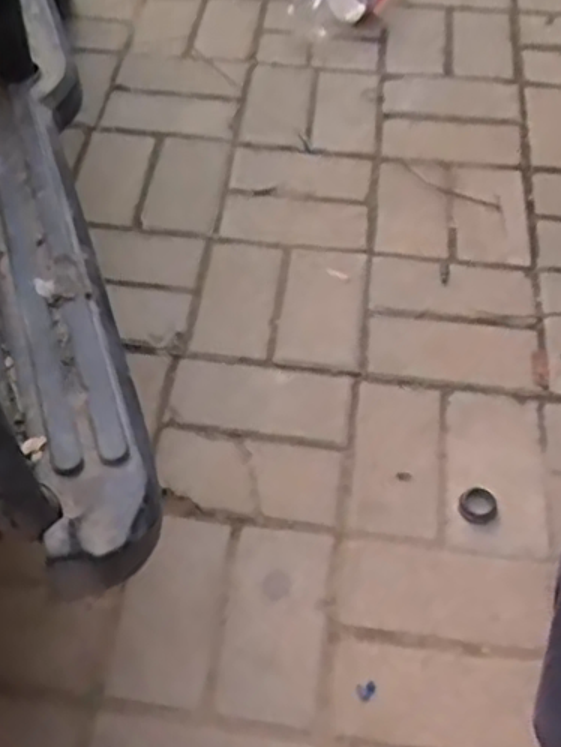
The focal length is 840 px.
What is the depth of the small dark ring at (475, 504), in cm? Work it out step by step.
Opposite edges: (457, 507), (498, 507)
True size ≈ 4.1 cm
Apparent size = 498 − 457 = 41 px
Distance from the camera = focal length × true size ÷ apparent size = 840 × 4.1 ÷ 41 = 84.0 cm
